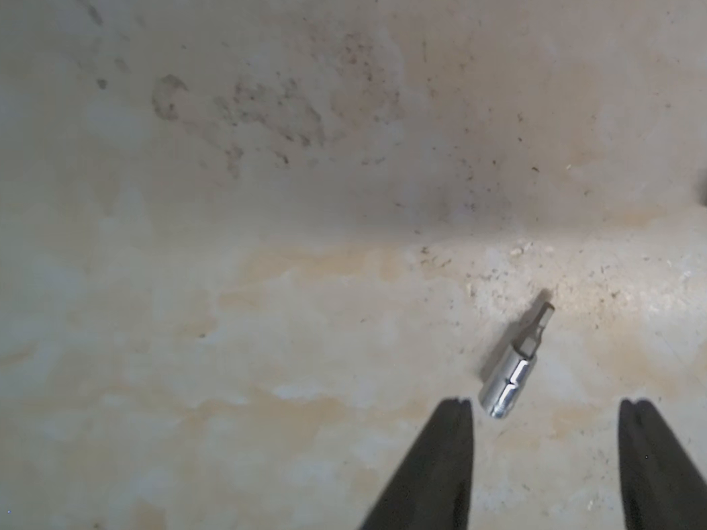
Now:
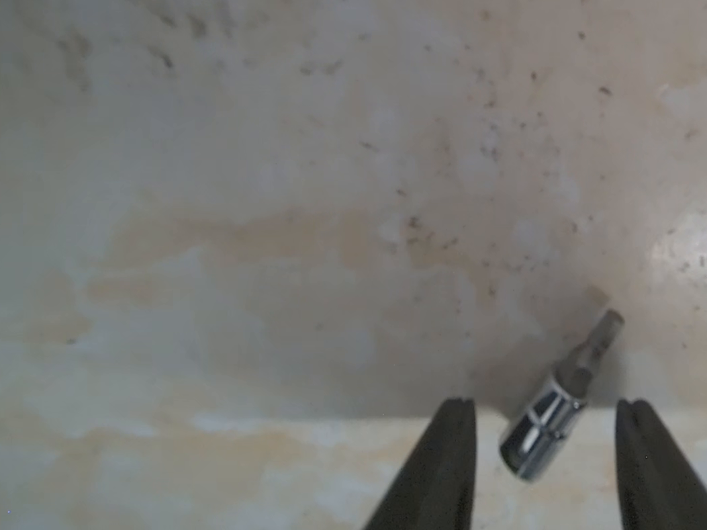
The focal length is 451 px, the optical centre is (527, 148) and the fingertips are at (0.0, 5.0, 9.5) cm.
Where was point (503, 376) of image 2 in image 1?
[481, 351]
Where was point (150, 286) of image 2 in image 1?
[258, 297]
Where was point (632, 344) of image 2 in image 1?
[563, 326]
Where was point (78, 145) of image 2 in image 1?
[227, 209]
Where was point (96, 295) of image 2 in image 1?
[223, 304]
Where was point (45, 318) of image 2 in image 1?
[187, 320]
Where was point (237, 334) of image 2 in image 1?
[309, 328]
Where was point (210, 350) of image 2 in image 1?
[290, 339]
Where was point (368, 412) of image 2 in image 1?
[391, 382]
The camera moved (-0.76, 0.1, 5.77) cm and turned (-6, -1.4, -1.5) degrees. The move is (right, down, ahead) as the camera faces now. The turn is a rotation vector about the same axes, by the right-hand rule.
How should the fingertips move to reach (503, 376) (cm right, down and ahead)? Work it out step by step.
In image 1: (481, 351)
Lens distortion: small
Corrected for the turn = (481, 351) rotated by (6, 1.4, 1.5) degrees = (489, 295)
Shift in y = 295 − 376 = -81 px
Pixels from centre = 295 − 148 = 147 px
Depth = (focal length × move down − pixels from centre × move ahead) ÷ shift = (451 × 0.1 − 147 × 5.77) ÷ (-81) = (45.1 − 848.19) ÷ (-81) = -803.09 ÷ (-81) = 9.9 cm
Right of the camera ≈ -0.5 cm
Down from the camera ≈ 4.7 cm
Offset = (right, down, depth) − fingertips = (-0.5, 4.7, 9.9) − (0.0, 5.0, 9.5) = (-0.5, -0.3, 0.4) cm
Would closing now pinch that exact spot? maybe
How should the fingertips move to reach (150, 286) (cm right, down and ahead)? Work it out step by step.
In image 1: (258, 297)
Lens distortion: small
Corrected for the turn = (258, 297) rotated by (6, 1.4, 1.5) degrees = (277, 238)
Shift in x = 277 − 150 = 127 px
Pixels from centre = 277 − 527 = -250 px
Depth = (focal length × move right − pixels from centre × move ahead) ÷ shift = (451 × (-0.76) − (-250) × 5.77) ÷ 127 = (-342.76 − (-1442.5)) ÷ 127 = 1099.74 ÷ 127 = 8.7 cm
Right of the camera ≈ -7.3 cm
Down from the camera ≈ 2.5 cm
Offset = (right, down, depth) − fingertips = (-7.3, 2.5, 8.7) − (0.0, 5.0, 9.5) = (-7.3, -2.5, -0.8) cm
Would closing now pinch that exact spot? no
